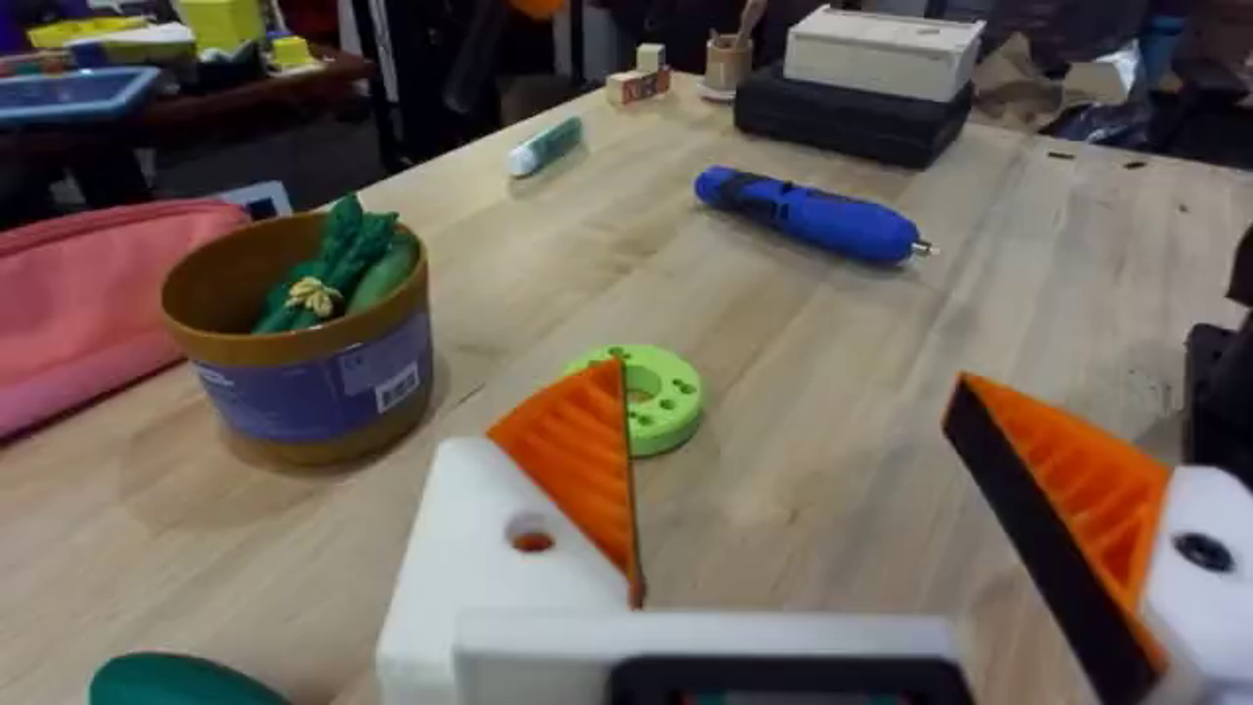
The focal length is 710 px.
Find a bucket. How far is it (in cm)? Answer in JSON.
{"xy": [304, 335], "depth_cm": 33.8}
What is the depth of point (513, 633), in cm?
10.1
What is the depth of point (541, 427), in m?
0.161
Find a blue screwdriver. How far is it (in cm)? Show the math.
Location: (803, 212)
Endpoints: (694, 182), (921, 248)
Size in the image = √((921 − 694)² + (248 − 182)²) = 236 px
Actual size ≈ 21.2 cm
Depth = focal length × actual size ÷ size in the image = 710 × 21.2 ÷ 236 = 63.8 cm
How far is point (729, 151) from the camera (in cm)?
80.5
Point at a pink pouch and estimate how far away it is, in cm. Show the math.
Location: (81, 294)
Endpoints: (106, 211), (132, 379)
Size in the image = √((132 − 106)² + (379 − 211)²) = 170 px
Actual size ≈ 11.0 cm
Depth = focal length × actual size ÷ size in the image = 710 × 11.0 ÷ 170 = 45.9 cm
